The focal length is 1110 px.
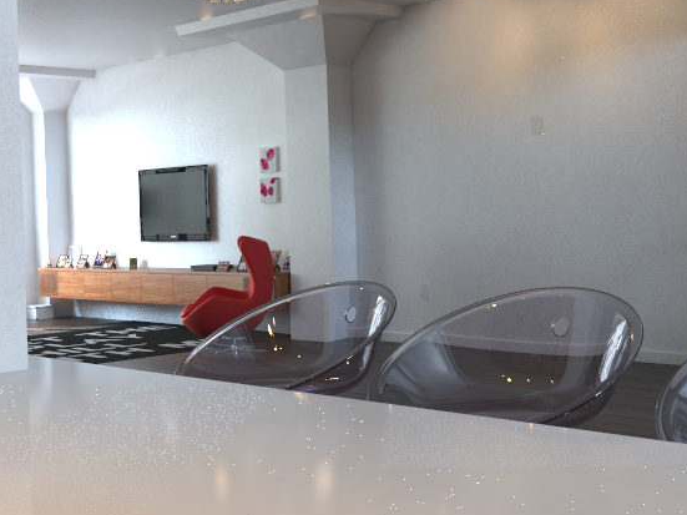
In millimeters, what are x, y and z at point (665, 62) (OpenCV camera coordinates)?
(2335, -1412, 7827)

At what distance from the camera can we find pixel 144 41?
11417mm

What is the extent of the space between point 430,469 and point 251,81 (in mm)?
10239

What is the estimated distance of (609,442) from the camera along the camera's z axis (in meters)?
1.49

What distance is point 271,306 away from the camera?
275 cm

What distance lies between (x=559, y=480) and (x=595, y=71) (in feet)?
24.2

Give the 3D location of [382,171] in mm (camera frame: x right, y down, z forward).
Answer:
(352, -783, 10033)

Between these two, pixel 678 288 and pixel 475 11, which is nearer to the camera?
pixel 678 288

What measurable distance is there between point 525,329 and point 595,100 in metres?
6.38

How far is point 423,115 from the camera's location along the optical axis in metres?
9.62

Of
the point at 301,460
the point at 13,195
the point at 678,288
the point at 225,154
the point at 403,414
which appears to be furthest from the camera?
the point at 225,154

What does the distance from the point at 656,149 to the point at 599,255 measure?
0.95 meters

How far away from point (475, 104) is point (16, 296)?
23.1 ft

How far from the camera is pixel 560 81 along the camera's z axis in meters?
8.52

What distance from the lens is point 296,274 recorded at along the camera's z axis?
10.5m

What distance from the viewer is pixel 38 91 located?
44.6ft

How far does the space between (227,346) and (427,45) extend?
7.23 m

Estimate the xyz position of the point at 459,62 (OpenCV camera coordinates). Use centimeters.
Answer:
(98, -165, 928)

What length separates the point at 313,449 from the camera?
1.54m

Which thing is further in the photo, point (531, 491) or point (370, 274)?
point (370, 274)

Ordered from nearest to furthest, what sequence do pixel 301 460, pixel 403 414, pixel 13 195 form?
pixel 301 460
pixel 403 414
pixel 13 195

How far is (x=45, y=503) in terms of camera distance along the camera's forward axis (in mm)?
1319
